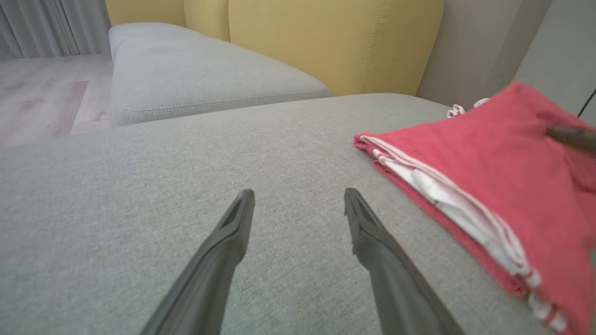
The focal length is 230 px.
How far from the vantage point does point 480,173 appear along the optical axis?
189 mm

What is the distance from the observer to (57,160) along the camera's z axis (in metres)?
0.194

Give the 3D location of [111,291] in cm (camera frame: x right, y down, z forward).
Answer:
(-9.3, 5.7, 10.9)

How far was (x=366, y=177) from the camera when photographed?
20.8 cm

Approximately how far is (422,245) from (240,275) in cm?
12.2

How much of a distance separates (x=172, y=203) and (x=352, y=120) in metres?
0.253

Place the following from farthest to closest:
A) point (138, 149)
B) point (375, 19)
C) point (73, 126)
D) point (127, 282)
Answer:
point (73, 126)
point (375, 19)
point (138, 149)
point (127, 282)

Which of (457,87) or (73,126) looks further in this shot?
(73,126)

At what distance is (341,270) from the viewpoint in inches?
5.26

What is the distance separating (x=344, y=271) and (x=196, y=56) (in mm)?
790

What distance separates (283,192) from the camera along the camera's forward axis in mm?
178

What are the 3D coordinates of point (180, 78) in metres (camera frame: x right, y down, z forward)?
(-0.274, -0.233, 0.521)

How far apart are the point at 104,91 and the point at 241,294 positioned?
193.4 cm

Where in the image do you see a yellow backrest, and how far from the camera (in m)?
(326, 41), 0.711 m

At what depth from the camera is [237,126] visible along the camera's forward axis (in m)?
0.274

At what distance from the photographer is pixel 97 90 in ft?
4.751

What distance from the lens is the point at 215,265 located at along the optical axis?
7.0 centimetres

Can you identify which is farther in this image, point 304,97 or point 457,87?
point 457,87
